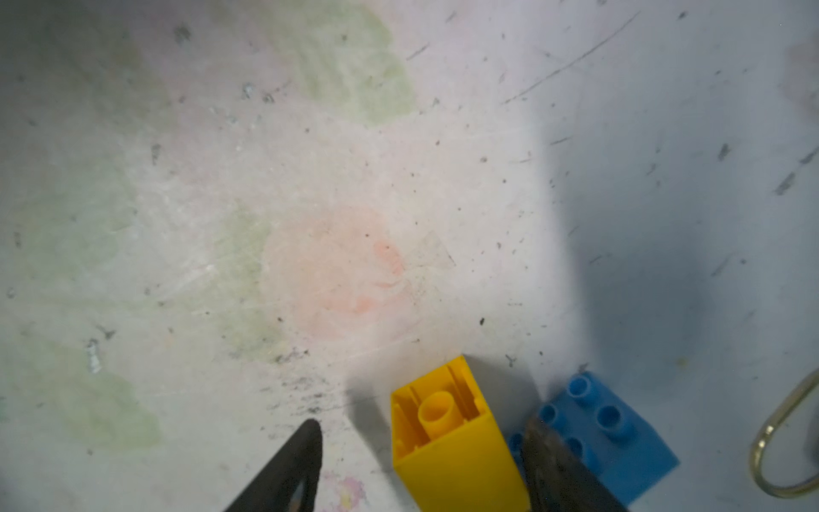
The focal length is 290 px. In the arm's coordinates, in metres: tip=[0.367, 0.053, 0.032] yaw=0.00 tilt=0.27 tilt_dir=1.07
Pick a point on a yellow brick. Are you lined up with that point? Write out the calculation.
Yellow brick: at (452, 457)
Where the gripper would land: (412, 432)
Gap right in the image ≈ 0.010 m
Gap up in the image ≈ 0.001 m
Image right, in the arm's axes = (cos(yaw), sin(yaw)) = (cos(0.00), sin(0.00)) = (1.000, 0.000)
Image up, in the arm's axes = (-sin(yaw), cos(yaw)) = (0.000, 1.000)
Move = gap right · image right + gap up · image up = 0.010 · (1.000, 0.000) + 0.001 · (0.000, 1.000) = (0.010, 0.001) m
New position = tip + move = (0.367, 0.053) + (0.010, 0.001) = (0.377, 0.054) m
Length of the move = √(0.010² + 0.001²) = 0.010 m
Lined up (within 0.02 m)? 0.010 < 0.02, so yes
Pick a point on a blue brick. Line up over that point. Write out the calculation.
Blue brick: at (621, 443)
Where the gripper would land: (412, 432)
Gap right in the image ≈ 0.067 m
Gap up in the image ≈ -0.004 m
Image right, in the arm's axes = (cos(yaw), sin(yaw)) = (cos(0.00), sin(0.00)) = (1.000, 0.000)
Image up, in the arm's axes = (-sin(yaw), cos(yaw)) = (0.000, 1.000)
Move = gap right · image right + gap up · image up = 0.067 · (1.000, 0.000) + (-0.004) · (0.000, 1.000) = (0.067, -0.004) m
New position = tip + move = (0.367, 0.053) + (0.067, -0.004) = (0.434, 0.049) m
Length of the move = √(0.067² + (-0.004)²) = 0.067 m
Lined up before the move (within 0.02 m)? 0.067 ≥ 0.02, so no
